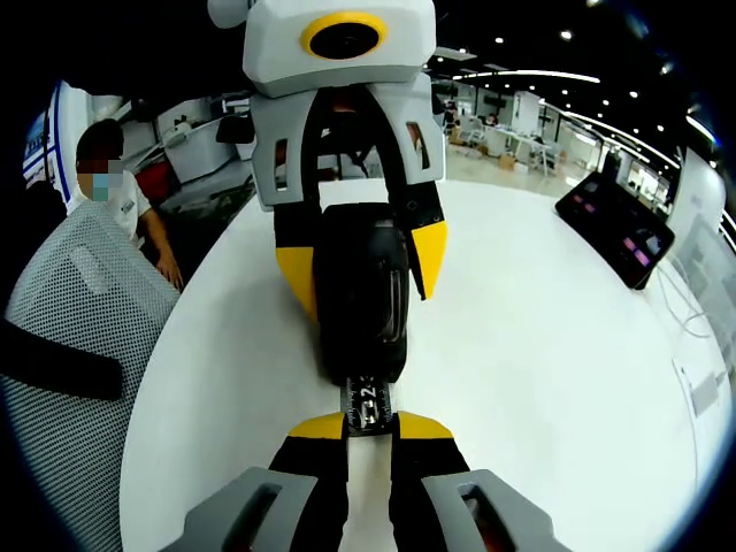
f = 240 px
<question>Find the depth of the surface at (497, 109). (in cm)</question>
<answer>roughly 360 centimeters</answer>
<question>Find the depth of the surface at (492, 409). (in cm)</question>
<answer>roughly 13 centimeters</answer>
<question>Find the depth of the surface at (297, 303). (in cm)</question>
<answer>roughly 20 centimeters</answer>
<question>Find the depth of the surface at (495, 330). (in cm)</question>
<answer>roughly 17 centimeters</answer>
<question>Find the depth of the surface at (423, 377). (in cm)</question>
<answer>roughly 15 centimeters</answer>
